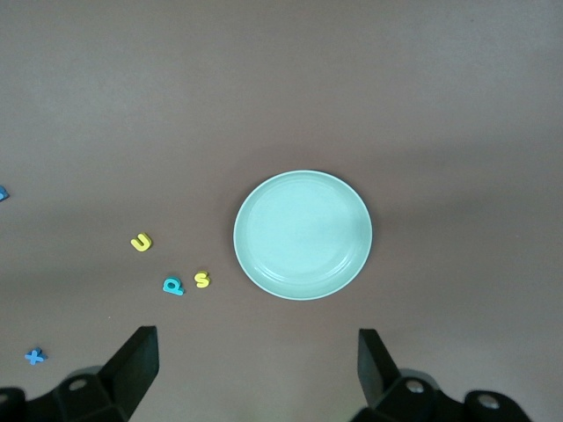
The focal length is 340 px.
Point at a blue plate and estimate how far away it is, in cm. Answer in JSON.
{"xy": [302, 236], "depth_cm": 50.8}
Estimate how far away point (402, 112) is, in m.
0.461
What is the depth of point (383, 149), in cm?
47.5
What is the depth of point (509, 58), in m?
0.442
